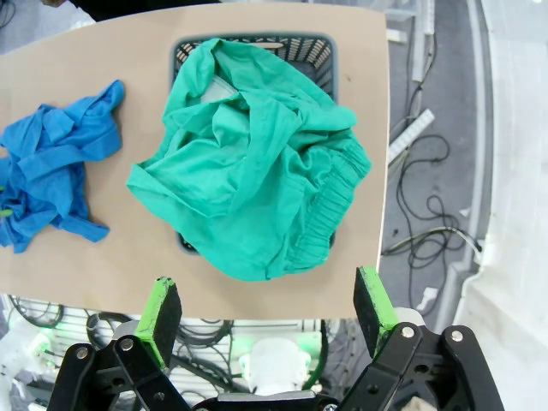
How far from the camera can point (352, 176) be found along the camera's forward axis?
0.356m

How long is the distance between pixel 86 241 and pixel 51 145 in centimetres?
20.6

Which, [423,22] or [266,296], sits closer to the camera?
[266,296]

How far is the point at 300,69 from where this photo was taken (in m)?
0.484

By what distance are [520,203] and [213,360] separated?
1.451 metres

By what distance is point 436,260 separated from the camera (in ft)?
5.057

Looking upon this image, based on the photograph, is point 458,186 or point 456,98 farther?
point 458,186

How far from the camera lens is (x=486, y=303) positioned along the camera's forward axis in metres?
1.257

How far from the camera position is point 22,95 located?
1.548 ft

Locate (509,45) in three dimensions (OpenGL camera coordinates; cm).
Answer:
(117.9, 84.1, -106.8)

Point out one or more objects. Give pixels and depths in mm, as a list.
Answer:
- sea-green garment [249, 171]: 264 mm

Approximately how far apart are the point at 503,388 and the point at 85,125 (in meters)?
1.779

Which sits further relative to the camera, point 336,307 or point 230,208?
point 336,307

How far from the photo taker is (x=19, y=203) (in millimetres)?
463

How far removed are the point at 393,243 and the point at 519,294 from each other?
0.718 m

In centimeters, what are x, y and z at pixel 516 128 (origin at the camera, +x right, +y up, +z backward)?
(117.5, 41.4, -114.1)

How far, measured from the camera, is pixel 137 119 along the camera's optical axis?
19.65 inches

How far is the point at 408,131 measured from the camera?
1370 millimetres
